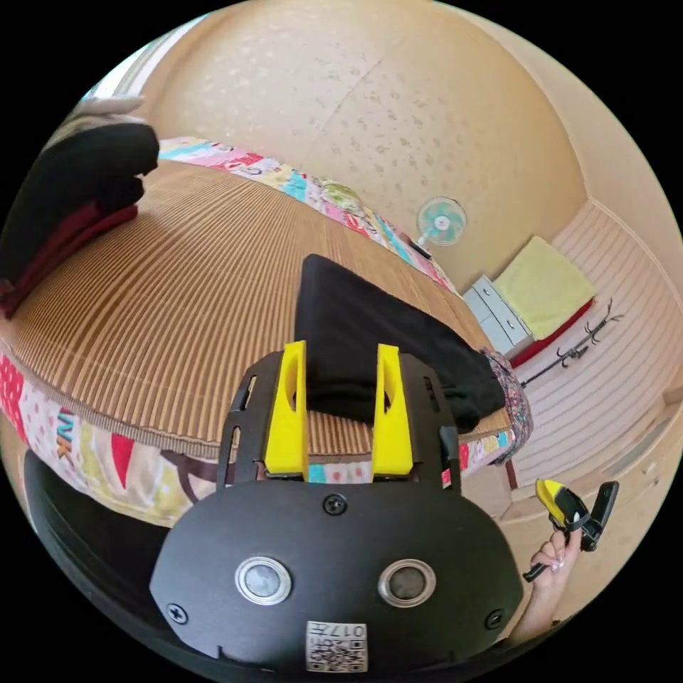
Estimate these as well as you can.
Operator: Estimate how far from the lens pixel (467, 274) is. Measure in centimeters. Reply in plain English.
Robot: From where the picture was taken, pixel (467, 274) is about 221.5 centimeters away.
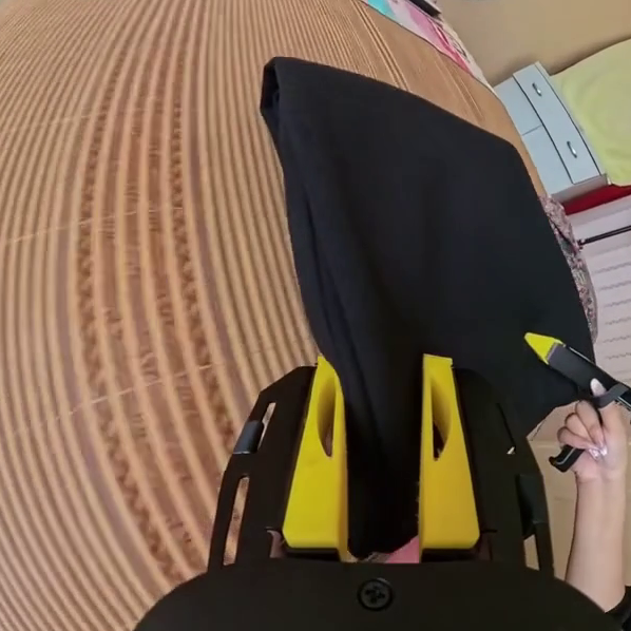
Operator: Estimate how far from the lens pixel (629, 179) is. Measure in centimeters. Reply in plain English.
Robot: From where the picture was taken, pixel (629, 179) is about 117.6 centimeters away.
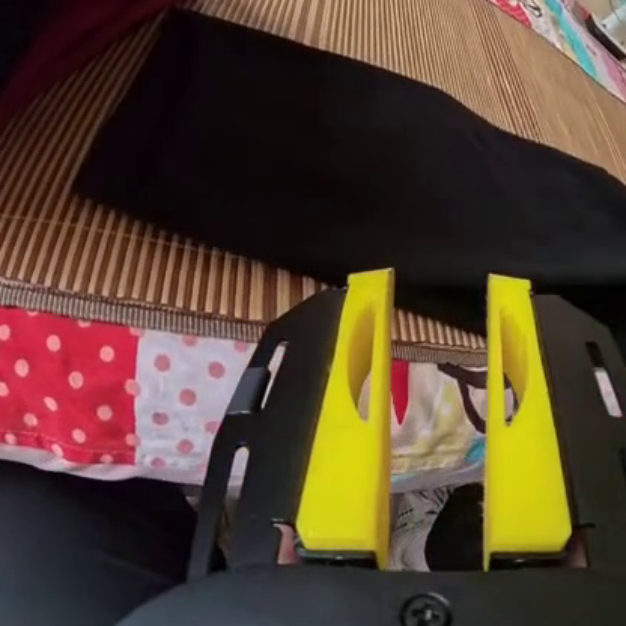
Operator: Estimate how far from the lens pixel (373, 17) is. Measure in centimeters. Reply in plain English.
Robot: From where the picture was taken, pixel (373, 17) is about 54.2 centimeters away.
